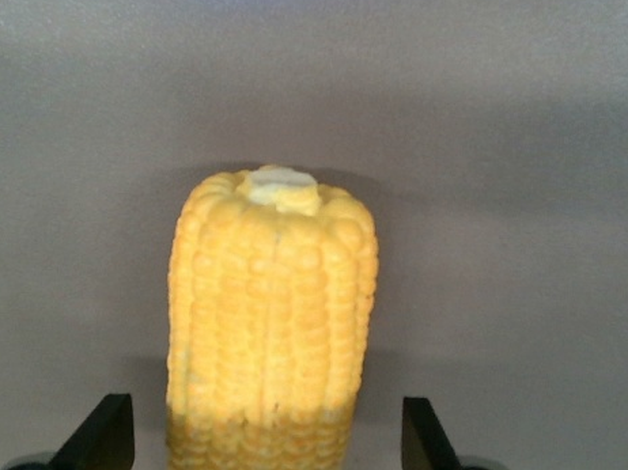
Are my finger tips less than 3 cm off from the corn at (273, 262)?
No
